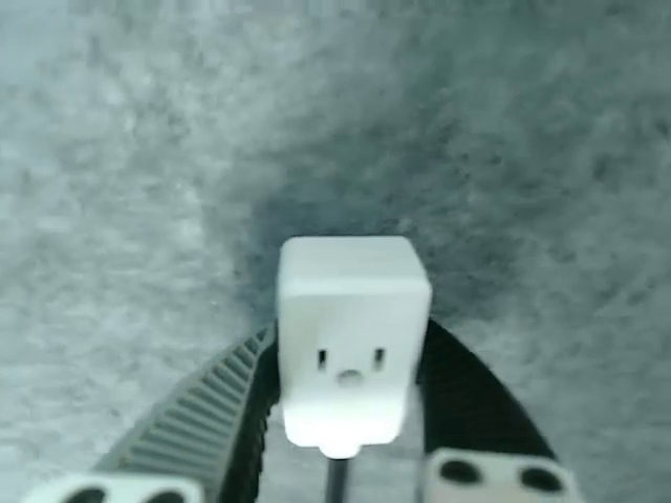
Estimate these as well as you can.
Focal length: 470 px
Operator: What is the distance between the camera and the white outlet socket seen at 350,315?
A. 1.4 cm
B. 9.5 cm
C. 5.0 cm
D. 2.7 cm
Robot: B
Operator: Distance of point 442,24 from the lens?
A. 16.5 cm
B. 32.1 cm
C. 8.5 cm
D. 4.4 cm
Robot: C
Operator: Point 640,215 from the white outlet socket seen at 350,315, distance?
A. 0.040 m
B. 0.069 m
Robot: B
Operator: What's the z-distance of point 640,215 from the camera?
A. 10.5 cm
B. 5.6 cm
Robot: A
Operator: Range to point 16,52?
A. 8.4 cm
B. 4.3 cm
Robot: A
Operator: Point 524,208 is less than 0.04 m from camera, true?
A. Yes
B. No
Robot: B
